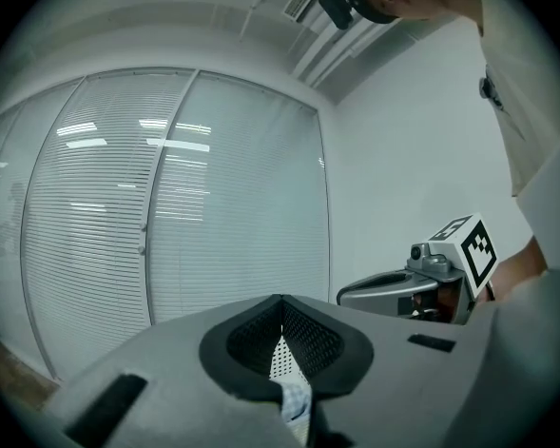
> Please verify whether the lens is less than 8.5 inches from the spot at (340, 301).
Yes
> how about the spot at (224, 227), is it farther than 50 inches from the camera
No
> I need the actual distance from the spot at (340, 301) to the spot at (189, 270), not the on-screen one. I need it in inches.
27.2
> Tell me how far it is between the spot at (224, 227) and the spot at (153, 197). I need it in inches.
15.2
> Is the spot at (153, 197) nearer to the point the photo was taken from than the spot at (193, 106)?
Yes
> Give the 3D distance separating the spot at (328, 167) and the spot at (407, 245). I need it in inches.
30.4
